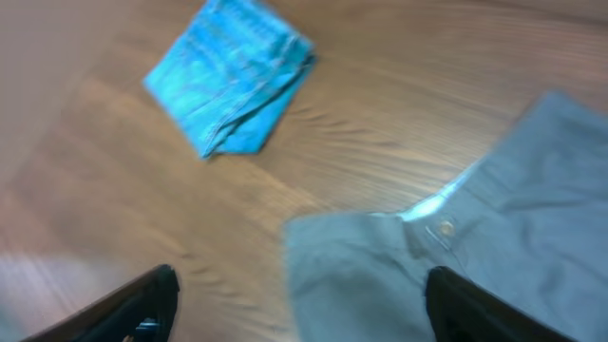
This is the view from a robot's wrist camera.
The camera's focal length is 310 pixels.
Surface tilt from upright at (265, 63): 67 deg
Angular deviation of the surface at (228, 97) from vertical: 84 deg
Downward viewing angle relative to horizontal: 66 deg
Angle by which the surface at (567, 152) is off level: 0 deg
